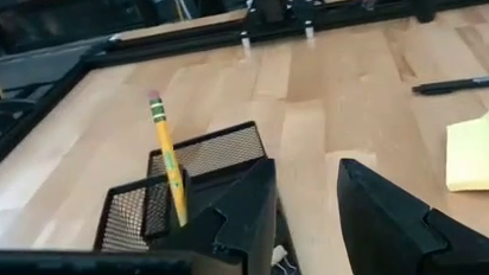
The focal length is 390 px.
1. If the black pen @ 443,88 were dragged vertically to the bottom of the photo, would the bottom-right quarter contain it?
yes
2. From the camera's view, which way should the gripper move to reach the pencil @ 156,102: right or left?
left
3. The pencil @ 156,102 would end up on which side, left or right, if the picture were turned through 180°?
right
4. Scanning the camera image from right to left, does the black pen @ 443,88 show up later than the gripper?
no
5. If this photo were converted to a disparity image with closer points shown lighter, which would be darker, the black pen @ 443,88 or the pencil @ 156,102?
the black pen
